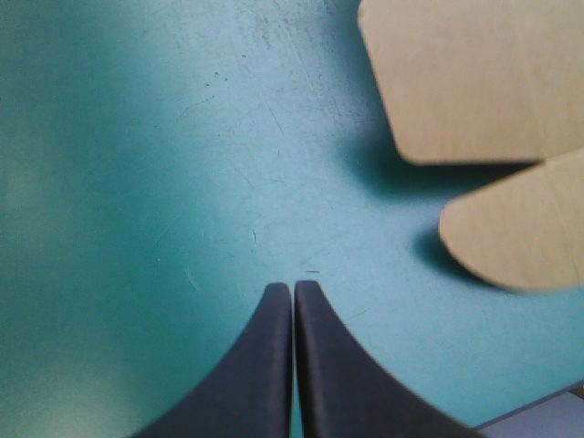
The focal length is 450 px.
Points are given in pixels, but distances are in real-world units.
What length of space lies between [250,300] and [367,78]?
208 millimetres

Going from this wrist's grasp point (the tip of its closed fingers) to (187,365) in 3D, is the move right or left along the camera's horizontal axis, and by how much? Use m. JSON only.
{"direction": "left", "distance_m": 0.069}

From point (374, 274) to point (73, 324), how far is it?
211 millimetres

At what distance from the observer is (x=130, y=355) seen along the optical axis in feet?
0.994

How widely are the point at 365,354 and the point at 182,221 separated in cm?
27.1

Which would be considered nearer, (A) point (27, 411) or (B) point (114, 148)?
(A) point (27, 411)

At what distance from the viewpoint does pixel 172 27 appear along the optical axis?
400mm

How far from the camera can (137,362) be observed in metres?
0.302

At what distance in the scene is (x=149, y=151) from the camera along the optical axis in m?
0.357

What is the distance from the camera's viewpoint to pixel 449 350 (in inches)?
12.08

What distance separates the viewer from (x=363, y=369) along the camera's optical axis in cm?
7.6

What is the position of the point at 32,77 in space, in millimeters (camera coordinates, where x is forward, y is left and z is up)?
(379, 213, 100)

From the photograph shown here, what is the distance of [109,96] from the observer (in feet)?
1.226

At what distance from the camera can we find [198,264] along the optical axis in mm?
325

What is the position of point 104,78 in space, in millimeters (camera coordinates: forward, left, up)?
(380, 154, 99)

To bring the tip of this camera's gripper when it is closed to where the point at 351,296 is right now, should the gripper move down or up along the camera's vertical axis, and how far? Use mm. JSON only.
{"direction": "down", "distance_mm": 39}

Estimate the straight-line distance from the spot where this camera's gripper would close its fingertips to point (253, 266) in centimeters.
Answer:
20.8

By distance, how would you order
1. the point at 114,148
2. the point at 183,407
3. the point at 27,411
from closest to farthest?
the point at 183,407, the point at 27,411, the point at 114,148

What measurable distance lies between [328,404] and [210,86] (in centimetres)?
34.4

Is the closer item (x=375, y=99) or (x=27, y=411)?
(x=27, y=411)

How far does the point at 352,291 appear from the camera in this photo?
1.050 feet

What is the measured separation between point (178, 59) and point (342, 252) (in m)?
0.215

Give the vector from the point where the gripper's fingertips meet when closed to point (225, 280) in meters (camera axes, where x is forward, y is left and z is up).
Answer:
(0.201, 0.046, -0.028)

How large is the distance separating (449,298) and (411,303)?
2.7 centimetres

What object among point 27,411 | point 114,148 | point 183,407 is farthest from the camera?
point 114,148

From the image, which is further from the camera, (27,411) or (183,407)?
(27,411)

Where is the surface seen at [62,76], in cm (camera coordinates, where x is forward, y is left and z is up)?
(38.0, 18.8, 10.1)
